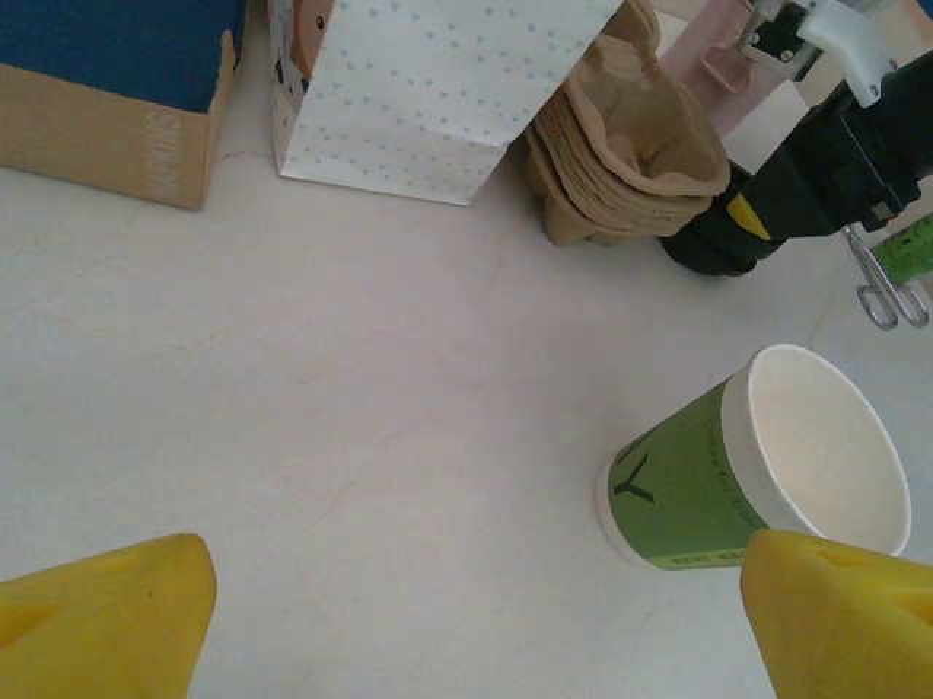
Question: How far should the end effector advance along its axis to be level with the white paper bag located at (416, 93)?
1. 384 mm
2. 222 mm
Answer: 2

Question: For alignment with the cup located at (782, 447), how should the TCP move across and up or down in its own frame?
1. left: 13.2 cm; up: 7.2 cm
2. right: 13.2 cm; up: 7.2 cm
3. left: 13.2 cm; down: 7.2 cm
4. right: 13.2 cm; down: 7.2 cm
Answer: 4

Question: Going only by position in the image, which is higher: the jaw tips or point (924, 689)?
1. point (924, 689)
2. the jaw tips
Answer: 2

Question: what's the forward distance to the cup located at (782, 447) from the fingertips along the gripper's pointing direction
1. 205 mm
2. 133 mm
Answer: 2

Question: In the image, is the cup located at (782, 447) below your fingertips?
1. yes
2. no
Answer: 2

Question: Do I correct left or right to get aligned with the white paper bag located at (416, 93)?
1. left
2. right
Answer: 1

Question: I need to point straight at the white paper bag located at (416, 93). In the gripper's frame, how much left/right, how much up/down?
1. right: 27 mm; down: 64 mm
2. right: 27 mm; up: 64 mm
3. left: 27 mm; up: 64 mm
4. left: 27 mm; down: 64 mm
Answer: 3

